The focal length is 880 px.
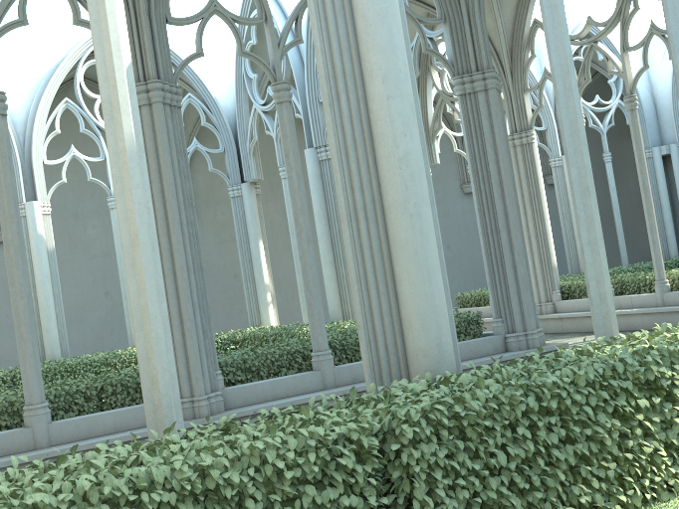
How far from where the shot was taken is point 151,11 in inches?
386

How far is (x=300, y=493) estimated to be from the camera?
406 centimetres

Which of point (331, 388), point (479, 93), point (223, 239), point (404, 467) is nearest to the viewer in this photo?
point (404, 467)

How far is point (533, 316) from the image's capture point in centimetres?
1168

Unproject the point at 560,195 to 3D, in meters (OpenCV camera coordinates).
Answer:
(5.83, -1.57, 23.68)

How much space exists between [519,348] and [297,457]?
316 inches

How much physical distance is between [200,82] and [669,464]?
15.7m

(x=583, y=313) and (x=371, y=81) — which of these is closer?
(x=371, y=81)

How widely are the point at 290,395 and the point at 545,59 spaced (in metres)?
17.5

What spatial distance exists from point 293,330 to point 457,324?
420cm

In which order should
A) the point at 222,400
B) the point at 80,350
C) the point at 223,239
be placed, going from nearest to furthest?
the point at 222,400 → the point at 80,350 → the point at 223,239

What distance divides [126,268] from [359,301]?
148 centimetres

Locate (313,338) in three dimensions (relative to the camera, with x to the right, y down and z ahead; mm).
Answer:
(-315, 997, 10471)

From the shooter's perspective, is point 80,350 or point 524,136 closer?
point 524,136

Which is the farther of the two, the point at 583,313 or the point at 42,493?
the point at 583,313

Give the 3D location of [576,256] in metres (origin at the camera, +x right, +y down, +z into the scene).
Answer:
(6.24, 0.06, 23.58)

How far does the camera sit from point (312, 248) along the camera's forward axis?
10.6 metres

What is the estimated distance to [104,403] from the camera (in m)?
9.71

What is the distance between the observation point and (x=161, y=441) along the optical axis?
14.5ft

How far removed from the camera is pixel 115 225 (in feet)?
58.9

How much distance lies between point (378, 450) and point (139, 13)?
665 centimetres

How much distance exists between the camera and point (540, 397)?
4863mm

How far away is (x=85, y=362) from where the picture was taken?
16.4 m
